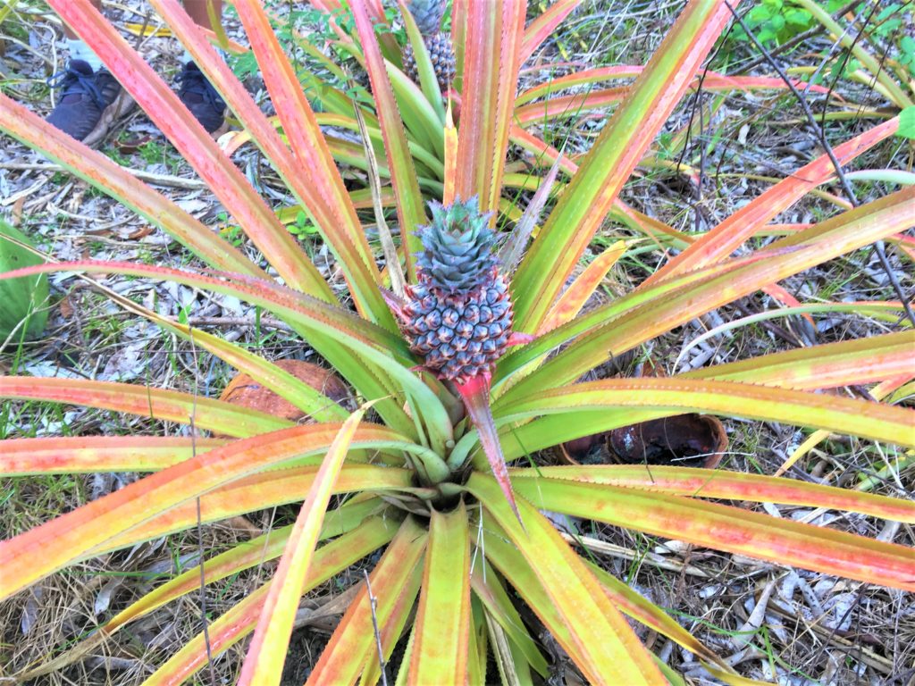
Do you know how wide the unripe green pineapple seen at 457,296 is in mm? Number only. 85
From this photo, how wide is the pineapple crown seen at 457,246 in mm? Number only. 76
If you measured from the camera, would the dark blue shoe seen at 87,102 or the pineapple crown seen at 457,246 be closer? pineapple crown
Need the unripe green pineapple seen at 457,296's length. Answer in mm. Number only. 153
